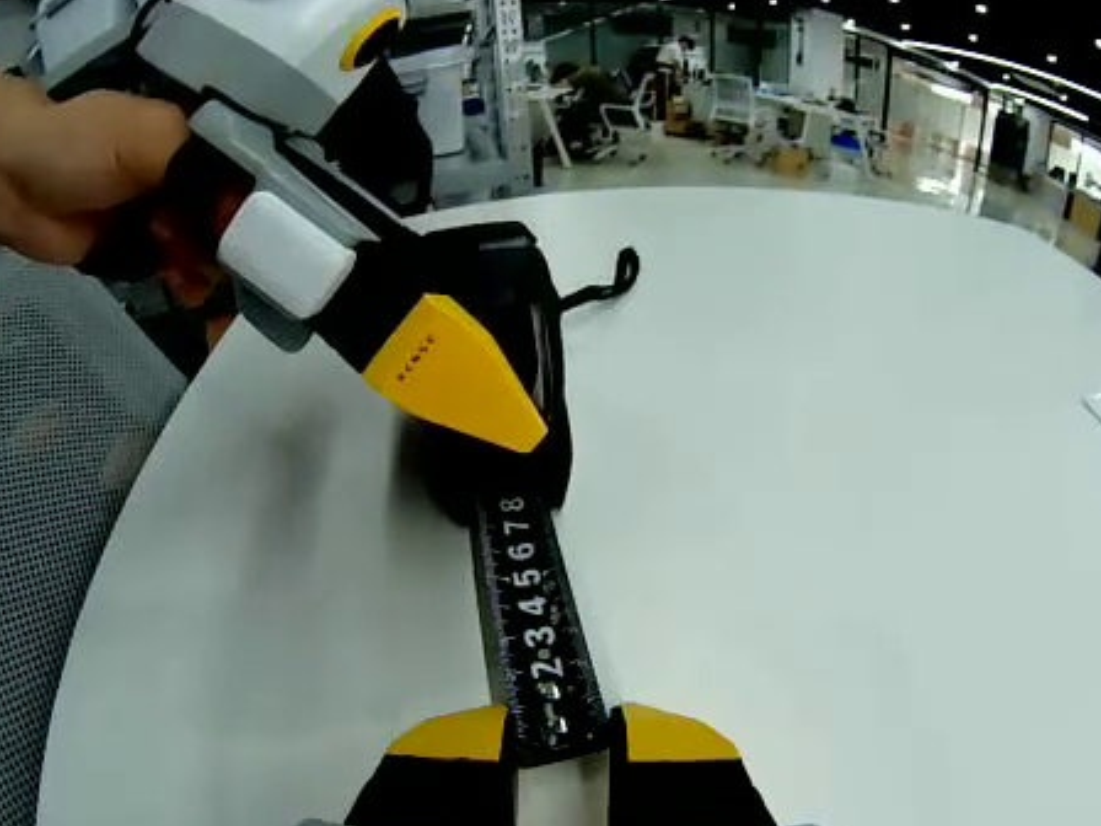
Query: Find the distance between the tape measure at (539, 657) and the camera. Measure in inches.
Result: 4.6 in
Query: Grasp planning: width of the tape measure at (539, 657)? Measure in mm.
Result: 23 mm
